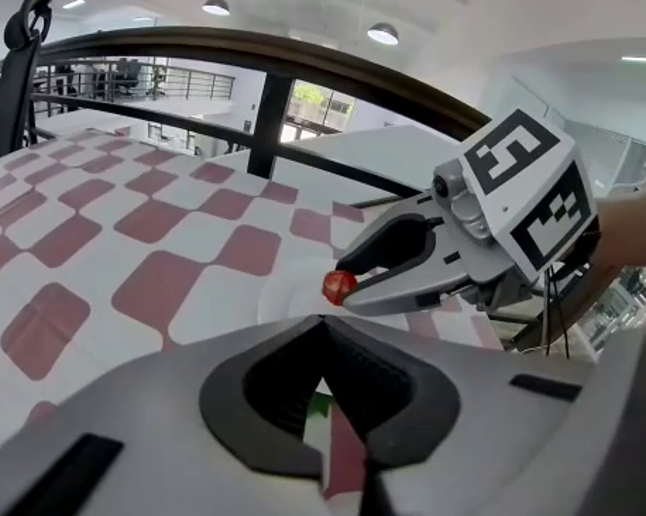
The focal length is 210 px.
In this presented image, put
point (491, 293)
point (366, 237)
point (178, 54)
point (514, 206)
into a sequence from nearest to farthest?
point (514, 206) → point (491, 293) → point (366, 237) → point (178, 54)

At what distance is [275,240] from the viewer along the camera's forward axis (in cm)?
27.8

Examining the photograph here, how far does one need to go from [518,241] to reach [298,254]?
22.6cm

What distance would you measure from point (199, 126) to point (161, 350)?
51.9 centimetres

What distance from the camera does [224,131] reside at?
42.3cm

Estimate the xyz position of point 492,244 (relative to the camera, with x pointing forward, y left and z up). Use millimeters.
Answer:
(113, -106, 4)

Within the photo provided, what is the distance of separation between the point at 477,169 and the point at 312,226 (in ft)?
0.816

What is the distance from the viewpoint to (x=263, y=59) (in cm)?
30.1

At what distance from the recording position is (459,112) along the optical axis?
1.099 feet

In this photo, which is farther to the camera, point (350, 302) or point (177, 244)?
point (177, 244)

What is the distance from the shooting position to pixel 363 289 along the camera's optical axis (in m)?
0.166

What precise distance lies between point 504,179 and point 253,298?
21.7 cm

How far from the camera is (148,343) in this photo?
0.137 m

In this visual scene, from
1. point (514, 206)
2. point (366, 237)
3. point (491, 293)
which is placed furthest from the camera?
point (366, 237)

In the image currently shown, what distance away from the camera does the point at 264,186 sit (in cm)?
37.9

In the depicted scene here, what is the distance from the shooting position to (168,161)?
1.114ft

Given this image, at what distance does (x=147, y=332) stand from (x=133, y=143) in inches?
19.23

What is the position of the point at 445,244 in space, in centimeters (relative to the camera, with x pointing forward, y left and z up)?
(13.9, -8.6, 0.7)

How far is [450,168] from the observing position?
131 millimetres

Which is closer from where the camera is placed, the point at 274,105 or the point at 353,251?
the point at 353,251

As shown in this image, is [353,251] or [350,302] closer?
[350,302]

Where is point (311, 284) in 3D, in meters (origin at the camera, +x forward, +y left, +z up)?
(0.236, 0.013, -0.029)

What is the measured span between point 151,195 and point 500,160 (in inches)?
15.66
